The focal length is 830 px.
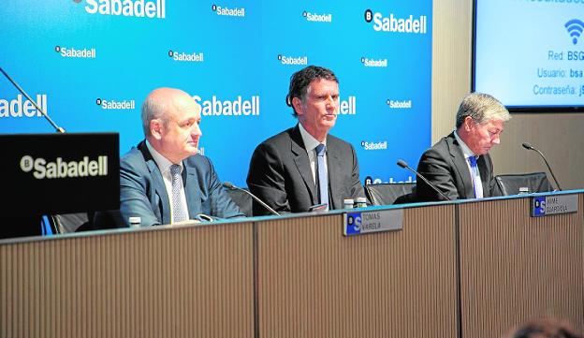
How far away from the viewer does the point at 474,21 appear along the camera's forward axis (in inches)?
242

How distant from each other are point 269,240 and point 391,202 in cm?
194

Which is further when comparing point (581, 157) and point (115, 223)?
point (581, 157)

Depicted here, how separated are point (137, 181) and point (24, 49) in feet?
4.70

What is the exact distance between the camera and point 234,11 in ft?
16.4

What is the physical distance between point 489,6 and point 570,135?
1435 millimetres

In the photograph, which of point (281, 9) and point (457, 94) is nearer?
point (281, 9)

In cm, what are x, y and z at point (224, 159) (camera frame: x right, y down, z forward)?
(-41, -6, 502)

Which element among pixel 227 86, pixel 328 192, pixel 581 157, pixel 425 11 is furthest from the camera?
pixel 581 157

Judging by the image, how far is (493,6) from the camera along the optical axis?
6.17 m

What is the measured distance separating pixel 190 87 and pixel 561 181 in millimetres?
3537

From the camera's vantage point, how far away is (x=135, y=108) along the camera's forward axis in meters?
4.65

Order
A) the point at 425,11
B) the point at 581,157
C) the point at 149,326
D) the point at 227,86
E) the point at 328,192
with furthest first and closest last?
1. the point at 581,157
2. the point at 425,11
3. the point at 227,86
4. the point at 328,192
5. the point at 149,326

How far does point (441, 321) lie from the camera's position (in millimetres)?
2801

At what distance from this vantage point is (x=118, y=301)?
2129 millimetres

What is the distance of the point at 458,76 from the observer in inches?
247

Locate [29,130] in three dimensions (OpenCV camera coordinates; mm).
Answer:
(-1346, -197, 4270)

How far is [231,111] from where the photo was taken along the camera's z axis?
5027 mm

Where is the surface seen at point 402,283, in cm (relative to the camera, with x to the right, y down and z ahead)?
(36, 37, 271)

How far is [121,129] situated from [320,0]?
164 centimetres

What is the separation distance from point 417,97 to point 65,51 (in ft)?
8.57

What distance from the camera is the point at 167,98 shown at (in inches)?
136
